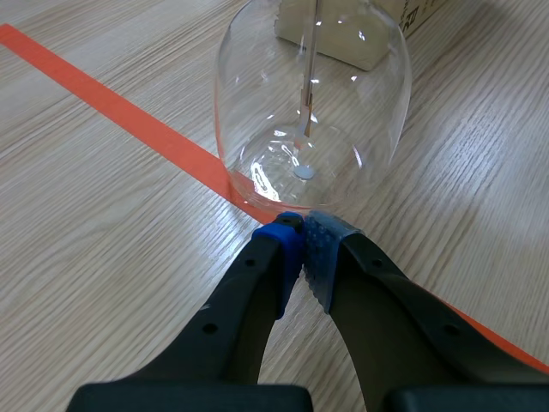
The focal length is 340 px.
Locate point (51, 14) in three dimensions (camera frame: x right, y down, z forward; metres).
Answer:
(-0.203, -0.180, 0.301)

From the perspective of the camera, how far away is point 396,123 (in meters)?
0.22

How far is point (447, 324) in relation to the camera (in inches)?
3.07

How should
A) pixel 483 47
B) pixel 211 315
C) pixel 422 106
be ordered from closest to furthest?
pixel 211 315 → pixel 422 106 → pixel 483 47

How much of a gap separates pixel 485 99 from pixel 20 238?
1.005 feet

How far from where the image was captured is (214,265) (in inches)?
6.82

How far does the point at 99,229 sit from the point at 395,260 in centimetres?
16.0

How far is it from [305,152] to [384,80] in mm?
95

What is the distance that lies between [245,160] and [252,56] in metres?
0.11

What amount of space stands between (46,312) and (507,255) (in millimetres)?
233

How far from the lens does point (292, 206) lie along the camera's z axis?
18.8cm

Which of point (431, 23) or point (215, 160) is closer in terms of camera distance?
point (215, 160)

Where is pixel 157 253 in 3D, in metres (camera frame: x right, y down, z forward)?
(-0.063, 0.021, 0.177)

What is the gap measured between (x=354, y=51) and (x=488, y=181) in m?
0.13

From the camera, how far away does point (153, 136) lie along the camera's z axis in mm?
220

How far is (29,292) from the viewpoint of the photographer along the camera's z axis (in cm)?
16.7

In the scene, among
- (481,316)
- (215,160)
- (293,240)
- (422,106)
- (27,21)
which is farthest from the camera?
(27,21)

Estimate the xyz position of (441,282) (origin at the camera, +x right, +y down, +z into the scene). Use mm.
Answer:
(81, 34, 167)

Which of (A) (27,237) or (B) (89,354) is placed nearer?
(B) (89,354)

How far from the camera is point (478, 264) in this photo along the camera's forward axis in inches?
6.74

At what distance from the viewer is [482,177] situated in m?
0.20

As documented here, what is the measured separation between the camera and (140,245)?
0.589ft

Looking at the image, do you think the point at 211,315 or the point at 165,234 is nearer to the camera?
the point at 211,315
